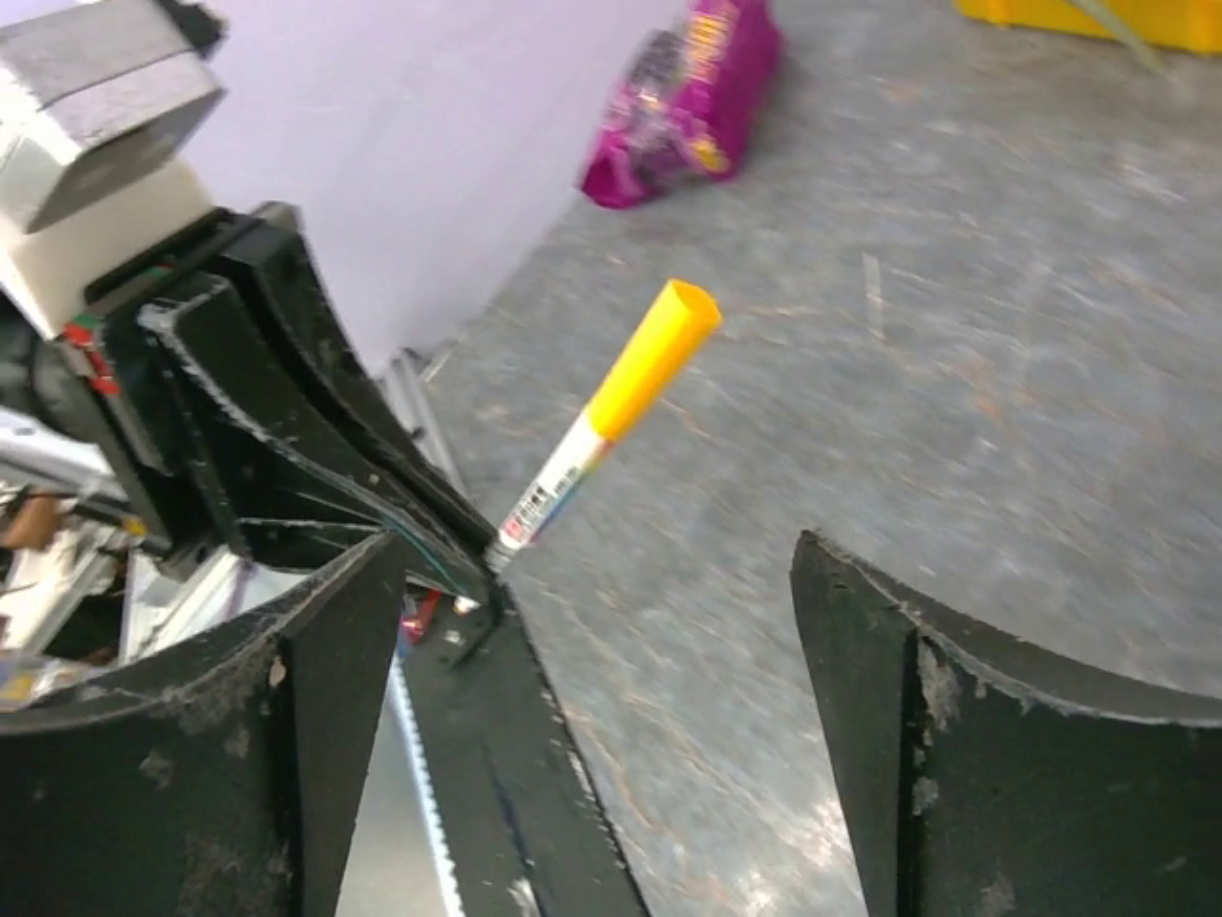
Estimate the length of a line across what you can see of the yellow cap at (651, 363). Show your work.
Physical size: about 1.2 cm
Endpoints: (628, 343), (671, 379)
Apparent size = sqrt((671 - 628)^2 + (379 - 343)^2) = 56 px
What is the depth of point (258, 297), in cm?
19.9
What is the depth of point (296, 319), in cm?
20.7
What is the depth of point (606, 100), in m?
0.763
